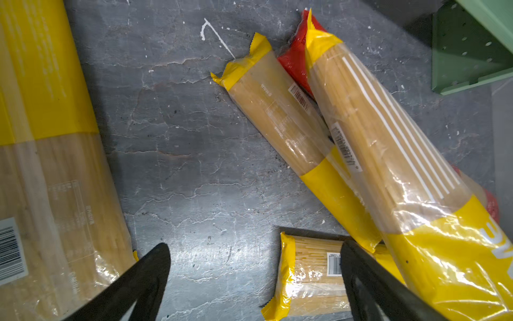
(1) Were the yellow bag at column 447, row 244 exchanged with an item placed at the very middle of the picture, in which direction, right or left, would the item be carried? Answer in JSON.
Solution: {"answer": "right"}
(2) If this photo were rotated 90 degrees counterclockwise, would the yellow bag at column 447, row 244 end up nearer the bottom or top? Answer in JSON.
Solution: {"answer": "top"}
